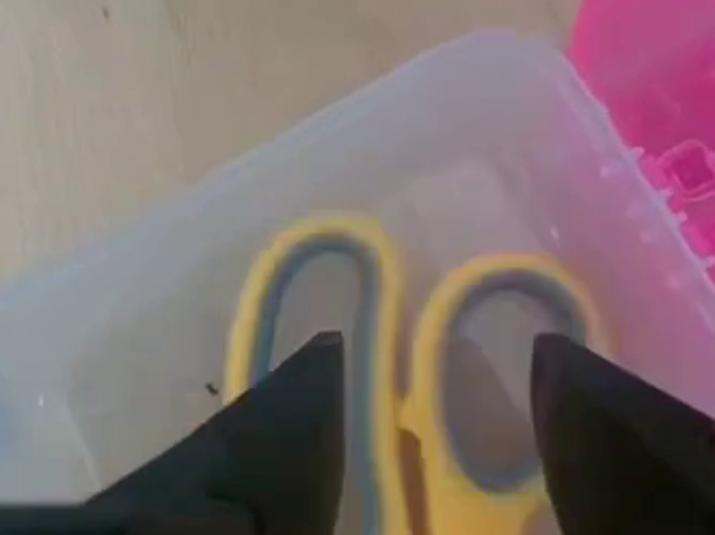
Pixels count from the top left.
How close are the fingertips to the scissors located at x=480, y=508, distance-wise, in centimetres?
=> 3.7 centimetres.
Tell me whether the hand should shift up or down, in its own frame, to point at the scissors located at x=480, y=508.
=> Down.
